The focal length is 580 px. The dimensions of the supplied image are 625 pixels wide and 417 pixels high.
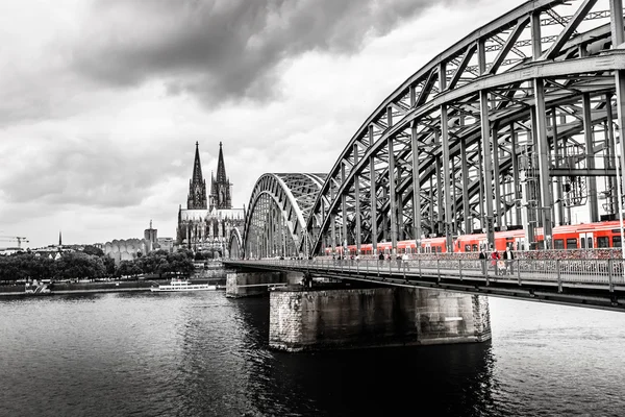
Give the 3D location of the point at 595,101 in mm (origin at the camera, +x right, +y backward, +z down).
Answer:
(23794, -48750, -8983)

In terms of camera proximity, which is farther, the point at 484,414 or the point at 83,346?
the point at 83,346

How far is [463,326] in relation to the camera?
1865 inches

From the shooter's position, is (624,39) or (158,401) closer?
(624,39)

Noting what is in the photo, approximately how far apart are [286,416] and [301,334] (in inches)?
619

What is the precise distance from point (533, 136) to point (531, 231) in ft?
25.3

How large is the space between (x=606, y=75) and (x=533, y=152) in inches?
307

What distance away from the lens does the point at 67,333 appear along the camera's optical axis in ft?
206

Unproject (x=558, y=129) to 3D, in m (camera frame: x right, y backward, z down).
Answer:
(22.13, -52.06, -7.07)

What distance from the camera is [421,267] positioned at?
30.8 meters

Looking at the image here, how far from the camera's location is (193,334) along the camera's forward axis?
60094 mm

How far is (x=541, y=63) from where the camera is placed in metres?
31.3

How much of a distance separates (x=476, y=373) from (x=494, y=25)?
74.4 feet

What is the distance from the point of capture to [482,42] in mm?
40188

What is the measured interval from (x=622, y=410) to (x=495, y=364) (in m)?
11.2

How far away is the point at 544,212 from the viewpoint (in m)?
29.6

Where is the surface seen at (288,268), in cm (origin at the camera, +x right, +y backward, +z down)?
(-286, -6762, 699)

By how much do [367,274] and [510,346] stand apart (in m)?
14.7

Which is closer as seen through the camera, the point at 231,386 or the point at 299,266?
the point at 231,386

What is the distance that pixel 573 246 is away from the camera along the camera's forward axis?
103 feet

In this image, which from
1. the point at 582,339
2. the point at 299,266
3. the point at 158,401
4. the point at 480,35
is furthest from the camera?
the point at 299,266

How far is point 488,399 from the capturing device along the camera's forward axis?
31531 millimetres

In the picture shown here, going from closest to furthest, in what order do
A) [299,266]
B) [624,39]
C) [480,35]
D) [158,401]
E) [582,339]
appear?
[624,39] → [158,401] → [480,35] → [582,339] → [299,266]
